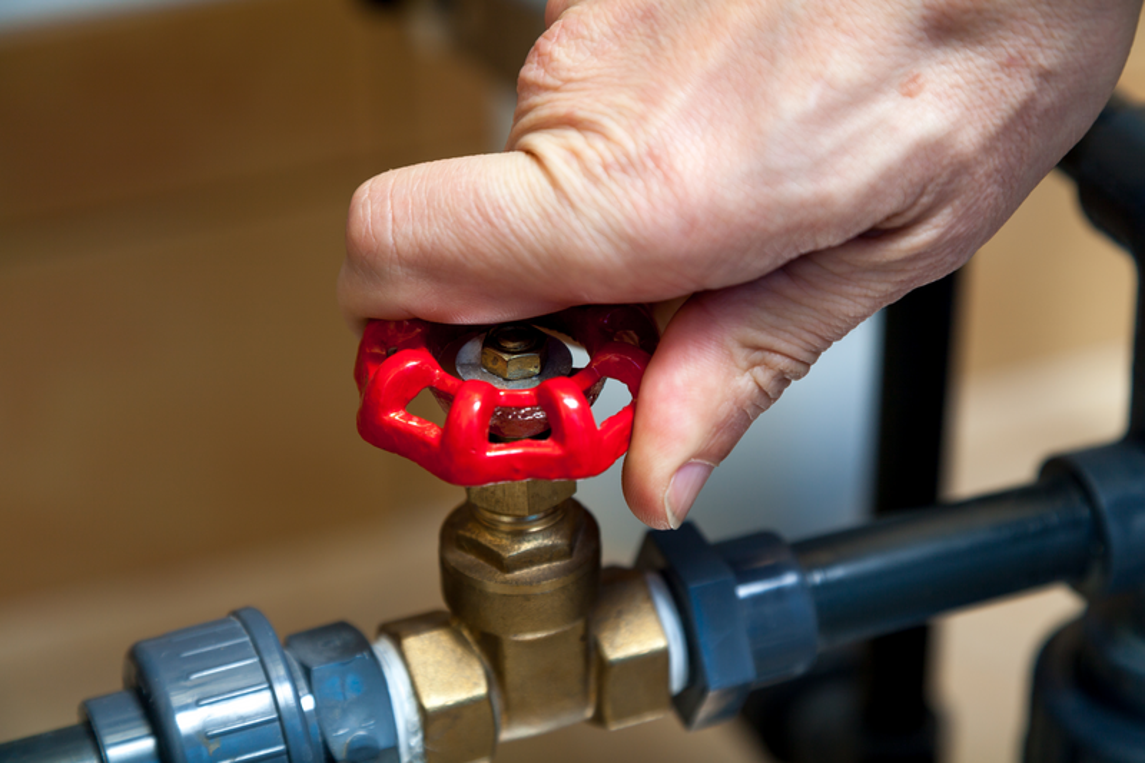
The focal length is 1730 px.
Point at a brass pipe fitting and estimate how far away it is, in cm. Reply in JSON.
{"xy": [528, 627], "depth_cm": 35.1}
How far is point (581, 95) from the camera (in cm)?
32.8
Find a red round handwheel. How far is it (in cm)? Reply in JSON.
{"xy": [480, 400], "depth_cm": 30.9}
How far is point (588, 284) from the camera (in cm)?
32.0
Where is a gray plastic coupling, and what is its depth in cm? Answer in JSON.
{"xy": [733, 616], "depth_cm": 36.5}
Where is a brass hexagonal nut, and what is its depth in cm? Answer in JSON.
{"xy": [629, 652], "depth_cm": 36.0}
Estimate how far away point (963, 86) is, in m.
0.318
